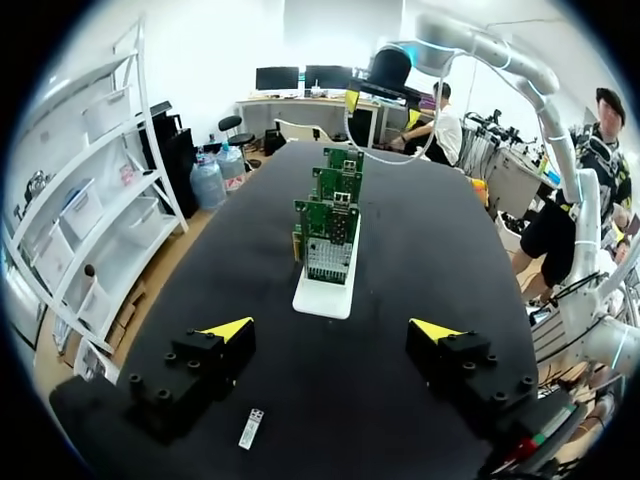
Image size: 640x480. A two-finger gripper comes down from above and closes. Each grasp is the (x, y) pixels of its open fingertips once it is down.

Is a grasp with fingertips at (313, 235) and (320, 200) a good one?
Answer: Yes

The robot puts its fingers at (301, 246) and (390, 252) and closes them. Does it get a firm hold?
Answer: No

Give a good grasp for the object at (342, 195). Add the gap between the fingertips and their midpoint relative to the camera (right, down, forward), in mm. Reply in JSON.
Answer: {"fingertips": [[287, 216], [365, 220]], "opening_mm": 77, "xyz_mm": [-4, -26, 206]}

